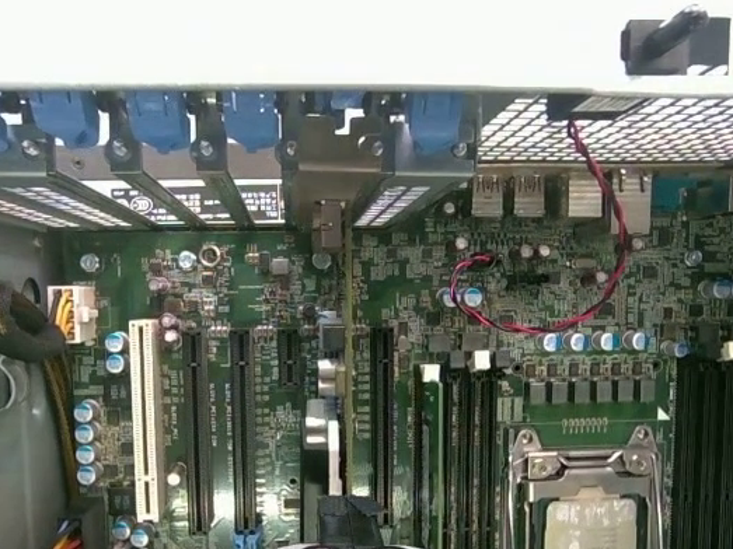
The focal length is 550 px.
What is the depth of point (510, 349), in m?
0.249
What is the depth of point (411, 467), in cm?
25.0
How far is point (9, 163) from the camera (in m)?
0.129
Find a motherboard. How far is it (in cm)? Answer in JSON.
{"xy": [498, 441], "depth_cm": 25.2}
